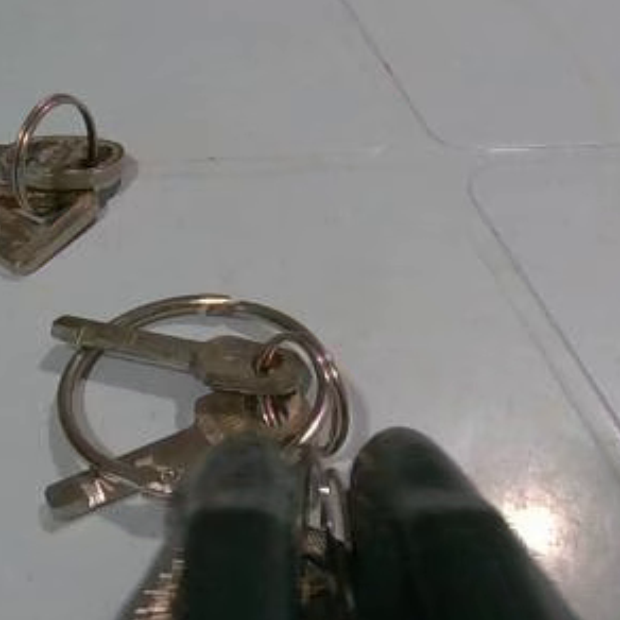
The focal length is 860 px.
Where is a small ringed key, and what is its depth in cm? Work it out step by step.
Pixel: (221, 364)
Edge pixels: (54, 336), (302, 375)
Span in pixels = √((302 − 54)² + (375 − 336)²) = 251 px
Physical span ≈ 4.0 cm
Depth = focal length × physical span / span in pixels = 860 × 4.0 / 251 = 13.7 cm
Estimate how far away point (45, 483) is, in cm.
11.9
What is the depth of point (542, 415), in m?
0.129
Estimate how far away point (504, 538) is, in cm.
8.0
